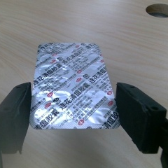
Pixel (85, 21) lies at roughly 11 inches from the camera.
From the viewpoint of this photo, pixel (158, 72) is 8 inches away.
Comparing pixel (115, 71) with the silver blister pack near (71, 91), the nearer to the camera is the silver blister pack near (71, 91).
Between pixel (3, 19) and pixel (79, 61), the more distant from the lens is pixel (3, 19).
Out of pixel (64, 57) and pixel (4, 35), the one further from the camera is pixel (4, 35).
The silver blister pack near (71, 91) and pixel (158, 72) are 6 inches apart.
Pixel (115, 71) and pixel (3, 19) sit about 10 inches from each other.
